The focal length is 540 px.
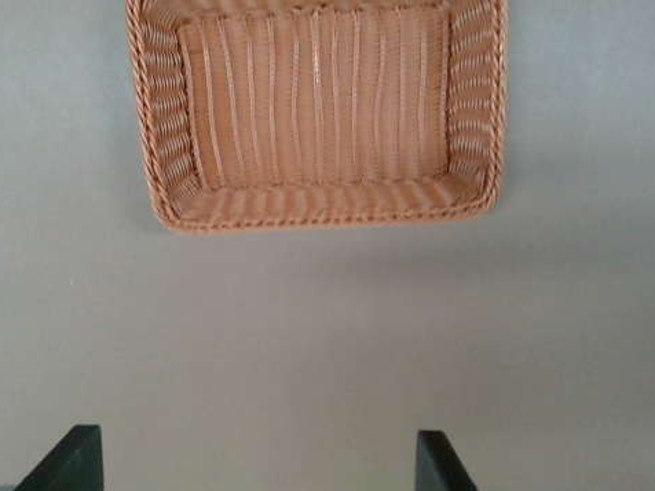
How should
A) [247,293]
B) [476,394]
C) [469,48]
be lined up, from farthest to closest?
1. [476,394]
2. [247,293]
3. [469,48]

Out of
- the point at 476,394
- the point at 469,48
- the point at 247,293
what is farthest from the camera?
the point at 476,394

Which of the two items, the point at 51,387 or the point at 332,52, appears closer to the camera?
the point at 332,52

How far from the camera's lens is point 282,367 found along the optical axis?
0.63m

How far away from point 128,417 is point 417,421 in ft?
1.16

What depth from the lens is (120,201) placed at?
1.874ft

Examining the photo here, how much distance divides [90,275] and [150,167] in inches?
6.71

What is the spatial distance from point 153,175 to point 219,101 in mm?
108

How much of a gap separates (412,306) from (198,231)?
0.848 feet

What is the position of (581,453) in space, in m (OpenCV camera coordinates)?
(0.317, 0.261, 0.678)

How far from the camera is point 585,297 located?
2.071 ft

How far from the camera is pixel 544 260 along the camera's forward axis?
0.62 m

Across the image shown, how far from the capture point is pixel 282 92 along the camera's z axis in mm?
553

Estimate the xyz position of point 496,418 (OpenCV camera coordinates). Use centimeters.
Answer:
(20.6, 21.3, 66.0)

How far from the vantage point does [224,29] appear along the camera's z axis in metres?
0.53

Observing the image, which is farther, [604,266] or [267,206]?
[604,266]

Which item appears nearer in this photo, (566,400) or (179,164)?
(179,164)

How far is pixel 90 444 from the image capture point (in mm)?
137

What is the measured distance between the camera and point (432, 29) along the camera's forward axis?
1.797 feet

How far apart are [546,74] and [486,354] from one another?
316mm

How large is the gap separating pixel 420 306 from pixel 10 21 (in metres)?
0.53

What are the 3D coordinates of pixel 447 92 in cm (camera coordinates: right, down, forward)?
(12.4, -15.8, 56.5)

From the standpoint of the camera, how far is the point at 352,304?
2.019 ft
